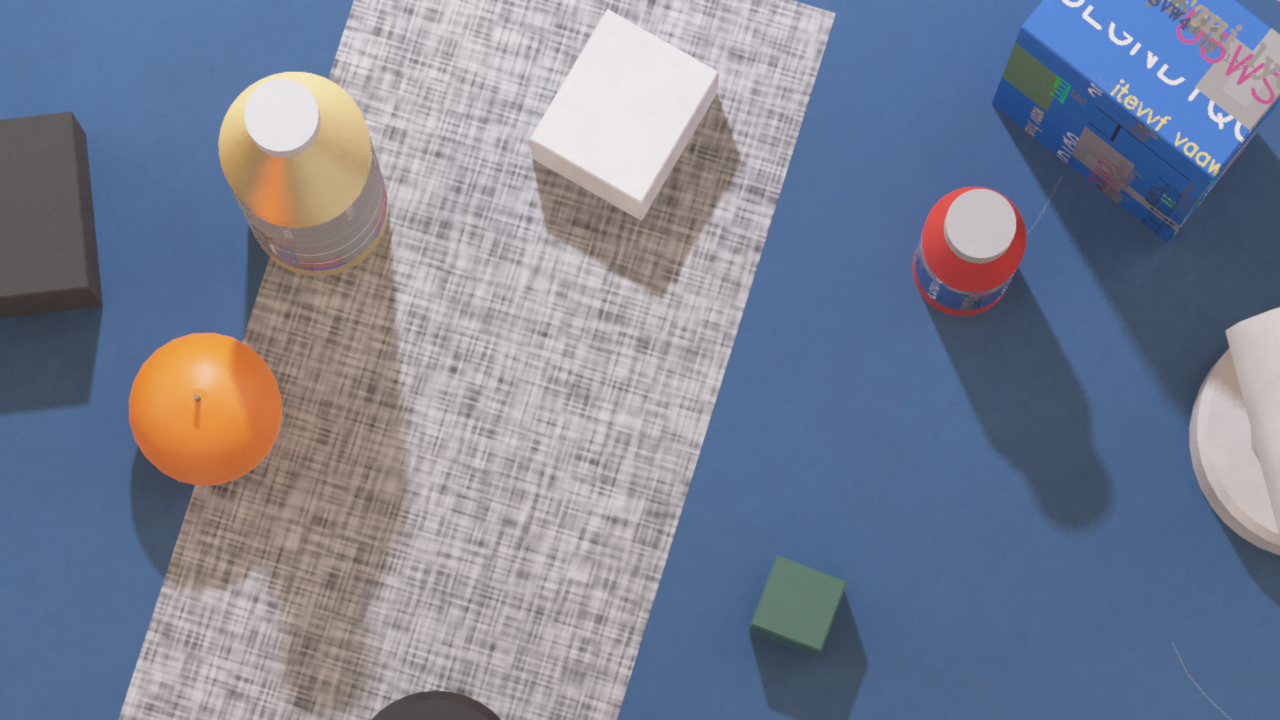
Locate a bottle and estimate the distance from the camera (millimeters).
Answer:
[969,251], 1804 millimeters

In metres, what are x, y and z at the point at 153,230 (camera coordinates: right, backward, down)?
(-0.220, -1.916, -0.059)

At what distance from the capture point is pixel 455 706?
1.773 meters

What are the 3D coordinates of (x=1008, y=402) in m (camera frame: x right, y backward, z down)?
(0.166, -1.904, 0.019)

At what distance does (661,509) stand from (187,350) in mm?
224

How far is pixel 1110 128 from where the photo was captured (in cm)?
181.1

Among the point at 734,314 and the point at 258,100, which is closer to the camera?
the point at 258,100

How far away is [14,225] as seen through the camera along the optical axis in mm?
1864

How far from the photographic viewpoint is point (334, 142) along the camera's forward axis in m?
1.751

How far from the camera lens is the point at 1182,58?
1.770 m

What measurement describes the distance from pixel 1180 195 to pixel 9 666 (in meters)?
0.557

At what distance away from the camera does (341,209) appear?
1.787 meters

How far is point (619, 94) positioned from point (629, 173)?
36 millimetres

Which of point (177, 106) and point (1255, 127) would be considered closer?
point (1255, 127)

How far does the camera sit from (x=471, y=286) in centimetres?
191.1

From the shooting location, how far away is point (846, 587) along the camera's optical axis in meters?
1.891

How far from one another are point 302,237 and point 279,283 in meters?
0.100
